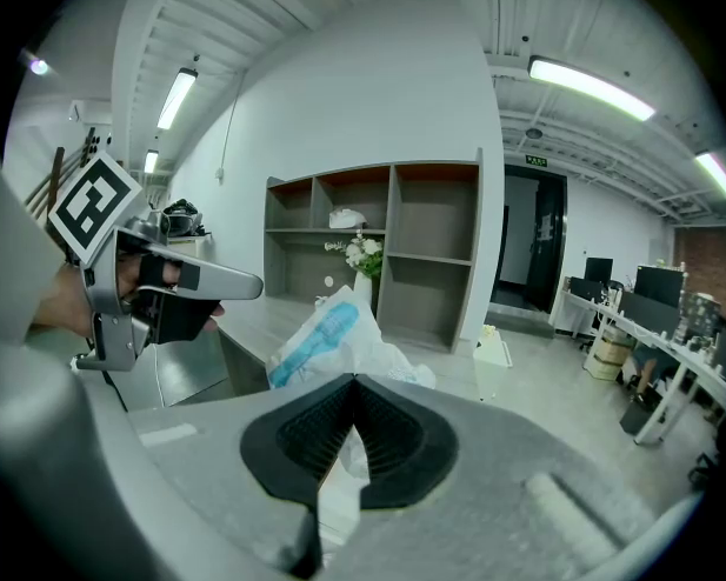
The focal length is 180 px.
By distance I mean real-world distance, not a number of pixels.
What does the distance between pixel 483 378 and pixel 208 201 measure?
2.589m

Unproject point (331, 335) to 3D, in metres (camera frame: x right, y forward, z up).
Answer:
(-0.023, 0.129, -0.034)

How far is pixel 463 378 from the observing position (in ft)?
1.267

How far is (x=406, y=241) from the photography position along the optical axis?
60.4cm

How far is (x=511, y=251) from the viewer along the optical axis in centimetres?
292.4

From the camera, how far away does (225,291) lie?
0.125 metres

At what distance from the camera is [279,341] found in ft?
1.576

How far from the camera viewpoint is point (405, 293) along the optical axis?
2.123ft

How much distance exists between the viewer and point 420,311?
63.2 centimetres

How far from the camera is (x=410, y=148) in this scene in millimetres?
529

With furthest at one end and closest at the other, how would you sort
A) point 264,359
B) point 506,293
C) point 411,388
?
1. point 506,293
2. point 264,359
3. point 411,388

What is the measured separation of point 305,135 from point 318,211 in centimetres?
48.9

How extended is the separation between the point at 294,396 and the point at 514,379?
78.19 inches

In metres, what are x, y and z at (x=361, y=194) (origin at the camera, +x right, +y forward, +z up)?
(-0.003, 0.642, 0.373)

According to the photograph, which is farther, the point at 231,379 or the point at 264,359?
the point at 231,379

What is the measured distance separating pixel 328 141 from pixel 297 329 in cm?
81.2

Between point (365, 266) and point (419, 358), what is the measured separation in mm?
333

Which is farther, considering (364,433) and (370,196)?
(370,196)

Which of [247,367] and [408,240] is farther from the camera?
[247,367]

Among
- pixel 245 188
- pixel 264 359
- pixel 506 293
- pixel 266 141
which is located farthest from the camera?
pixel 506 293

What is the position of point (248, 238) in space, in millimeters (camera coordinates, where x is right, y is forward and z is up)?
(-756, 1032, 348)

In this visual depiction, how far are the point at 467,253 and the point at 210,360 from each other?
3.910 feet

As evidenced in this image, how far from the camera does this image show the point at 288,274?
35.81 inches
